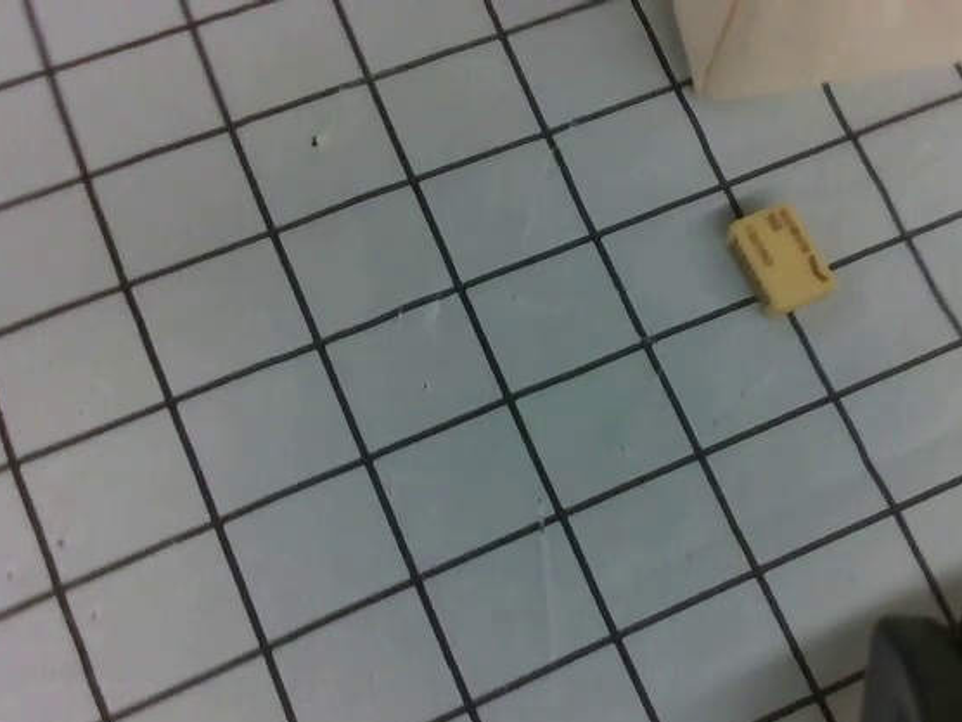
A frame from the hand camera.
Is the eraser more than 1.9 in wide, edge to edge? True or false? False
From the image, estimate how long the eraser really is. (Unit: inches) 1.5
